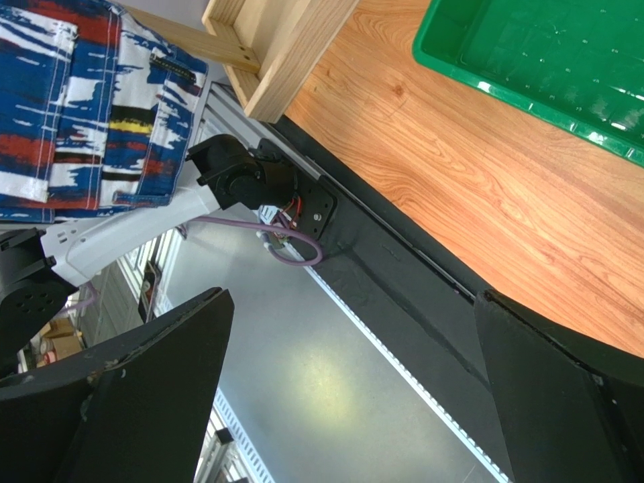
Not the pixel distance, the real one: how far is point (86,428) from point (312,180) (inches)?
21.9 inches
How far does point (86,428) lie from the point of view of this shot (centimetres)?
7.2 centimetres
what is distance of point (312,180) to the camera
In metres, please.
0.615 metres
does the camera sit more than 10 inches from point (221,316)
no
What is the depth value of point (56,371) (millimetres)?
78 millimetres
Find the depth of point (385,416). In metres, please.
0.534 metres
